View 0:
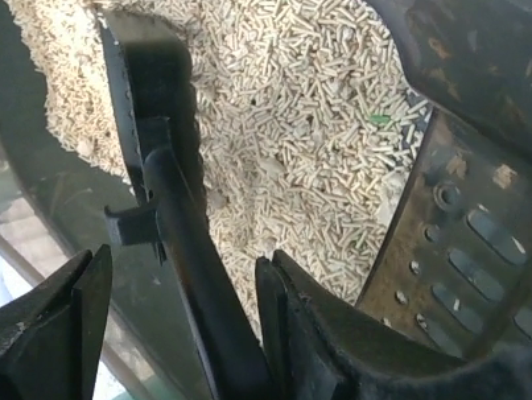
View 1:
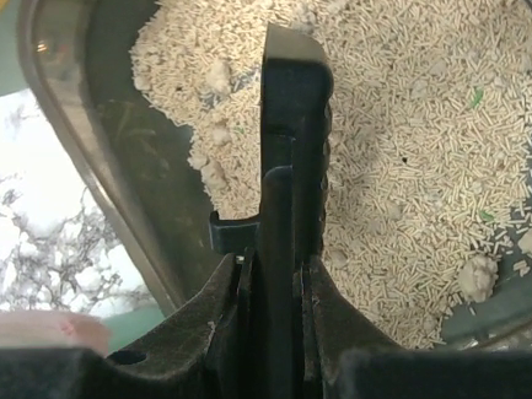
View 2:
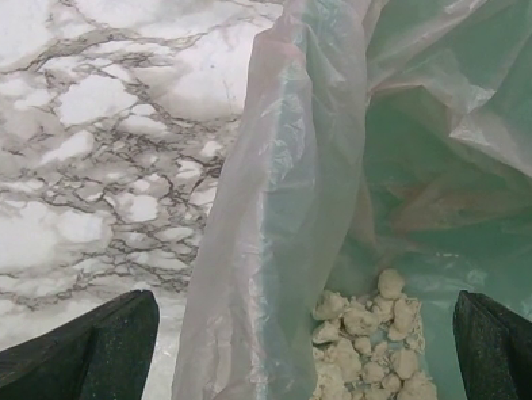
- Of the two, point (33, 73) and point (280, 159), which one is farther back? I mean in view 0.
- point (33, 73)
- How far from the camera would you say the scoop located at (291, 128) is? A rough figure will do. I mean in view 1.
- 18 centimetres
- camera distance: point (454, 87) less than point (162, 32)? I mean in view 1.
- yep
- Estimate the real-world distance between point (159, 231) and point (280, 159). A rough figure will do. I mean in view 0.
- 7 centimetres
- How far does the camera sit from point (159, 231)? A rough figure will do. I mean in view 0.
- 15 centimetres
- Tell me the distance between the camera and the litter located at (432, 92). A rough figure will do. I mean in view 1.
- 24 centimetres
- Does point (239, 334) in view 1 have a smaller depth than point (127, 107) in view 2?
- yep
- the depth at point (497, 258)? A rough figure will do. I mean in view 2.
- 35 centimetres
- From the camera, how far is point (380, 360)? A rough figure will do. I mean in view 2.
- 35 centimetres
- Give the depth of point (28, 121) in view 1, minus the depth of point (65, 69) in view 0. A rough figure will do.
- 17 centimetres
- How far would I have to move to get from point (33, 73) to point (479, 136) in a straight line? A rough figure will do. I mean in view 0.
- 31 centimetres
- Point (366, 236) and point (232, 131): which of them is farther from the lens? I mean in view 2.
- point (232, 131)
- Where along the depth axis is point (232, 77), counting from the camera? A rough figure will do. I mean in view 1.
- 31 centimetres
